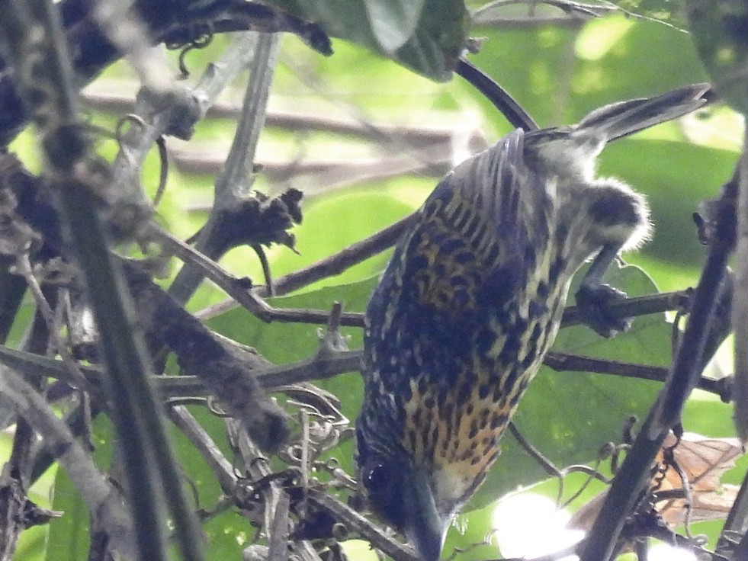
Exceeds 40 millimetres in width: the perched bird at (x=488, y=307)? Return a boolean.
True
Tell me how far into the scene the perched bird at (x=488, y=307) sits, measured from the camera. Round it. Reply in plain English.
The perched bird at (x=488, y=307) lies at roughly 0.55 metres from the camera.
